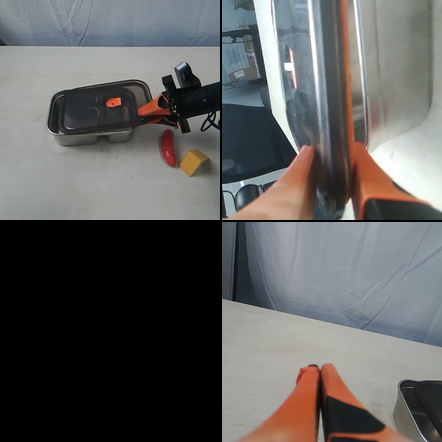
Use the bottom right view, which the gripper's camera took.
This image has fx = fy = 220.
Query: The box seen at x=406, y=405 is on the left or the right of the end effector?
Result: To bring the tool in line with the box seen at x=406, y=405, nudge it right.
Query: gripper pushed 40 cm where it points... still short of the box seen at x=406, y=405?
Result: No.
